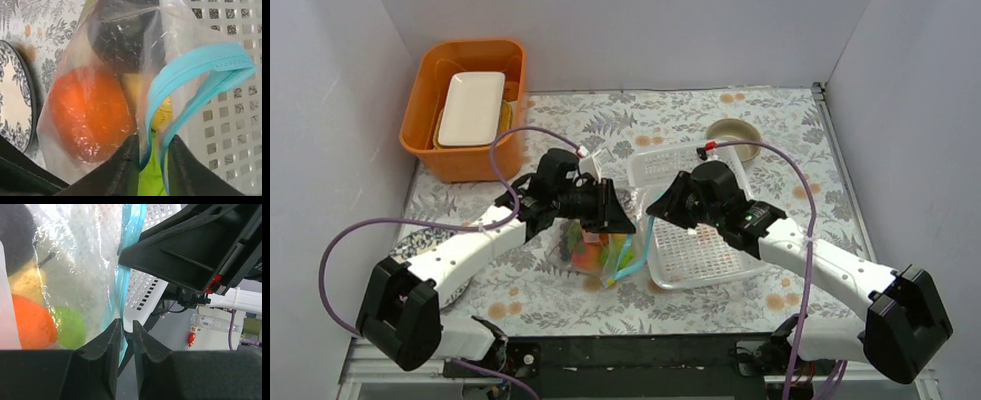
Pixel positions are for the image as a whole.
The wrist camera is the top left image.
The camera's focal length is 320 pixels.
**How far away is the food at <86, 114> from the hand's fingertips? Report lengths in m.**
around 0.099 m

